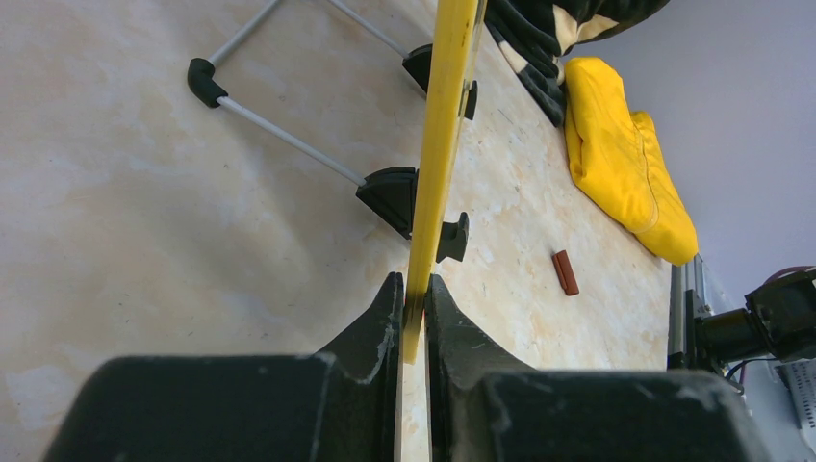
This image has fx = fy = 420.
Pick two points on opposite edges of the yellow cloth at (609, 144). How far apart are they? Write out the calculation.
Real size: about 29.9 cm
Opposite edges: (576, 58), (652, 252)
Size in the image = sqrt((652 - 576)^2 + (252 - 58)^2) = 208 px
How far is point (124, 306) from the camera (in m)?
0.143
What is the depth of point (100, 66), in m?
0.172
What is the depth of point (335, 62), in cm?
28.2
